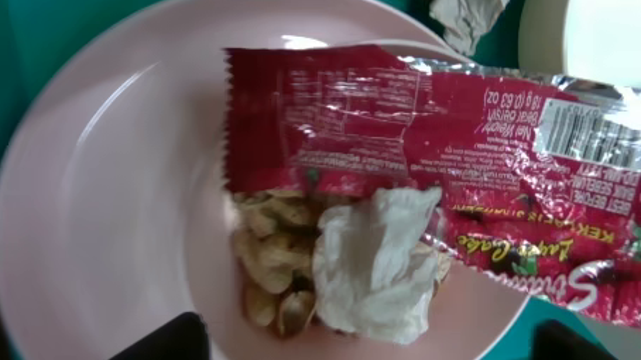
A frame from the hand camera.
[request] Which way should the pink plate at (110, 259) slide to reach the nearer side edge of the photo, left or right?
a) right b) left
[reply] b
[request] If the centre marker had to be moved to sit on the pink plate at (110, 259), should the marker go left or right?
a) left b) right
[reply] a
